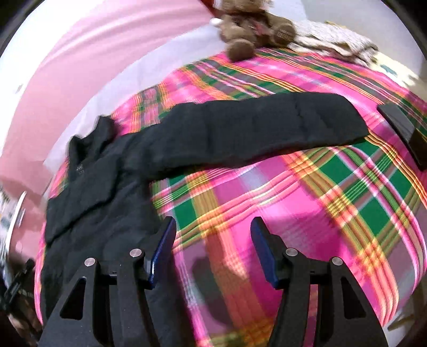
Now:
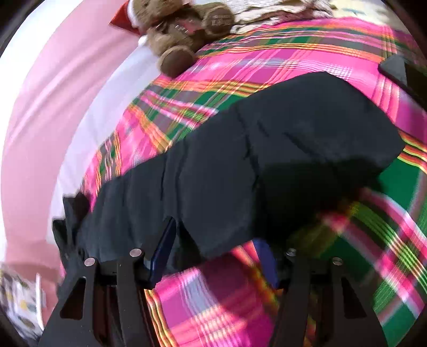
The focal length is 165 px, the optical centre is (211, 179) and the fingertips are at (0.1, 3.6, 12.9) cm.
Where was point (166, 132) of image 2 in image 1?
[230, 94]
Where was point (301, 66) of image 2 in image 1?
[332, 90]
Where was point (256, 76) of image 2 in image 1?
[304, 86]
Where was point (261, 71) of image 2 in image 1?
[307, 84]
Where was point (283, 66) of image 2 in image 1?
[322, 86]
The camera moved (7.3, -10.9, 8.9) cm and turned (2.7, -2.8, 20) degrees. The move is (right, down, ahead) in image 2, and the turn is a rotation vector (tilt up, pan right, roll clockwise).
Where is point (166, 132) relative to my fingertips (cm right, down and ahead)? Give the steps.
Same point in image 1: (230, 94)
Lens distortion: noticeable, but triangulation still works here
With the camera's turn undone = (230, 94) rotated by (-2.7, 2.8, -20) degrees = (209, 101)
Disparity in x = 209 - 166 = 43 px
Pixels from centre = 209 - 211 = -2 px
Depth = (focal length * move right - pixels from centre * move ahead) / disparity = (165 * 7.3 - (-2) * 8.9) / 43 = (1204.5 - (-17.8)) / 43 = 1222.3 / 43 = 28.4 cm
Right of the camera ≈ -8.2 cm
Down from the camera ≈ -8.7 cm
From the fingertips = (right, down, depth) - fingertips = (-8.2, -8.7, 28.4) - (0.1, 3.6, 12.9) = (-8.3, -12.3, 15.5) cm
If I closed now, would that point be between the fingertips? no
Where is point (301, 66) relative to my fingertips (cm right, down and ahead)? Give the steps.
Same point in image 1: (332, 90)
Lens distortion: too large to triangulate
Estimated depth ≈ 14.5 cm
Right of the camera ≈ 11.1 cm
Down from the camera ≈ -14.0 cm
From the fingertips = (right, down, depth) - fingertips = (11.1, -14.0, 14.5) - (0.1, 3.6, 12.9) = (11.0, -17.6, 1.6) cm
If I closed now, would that point be between the fingertips? no
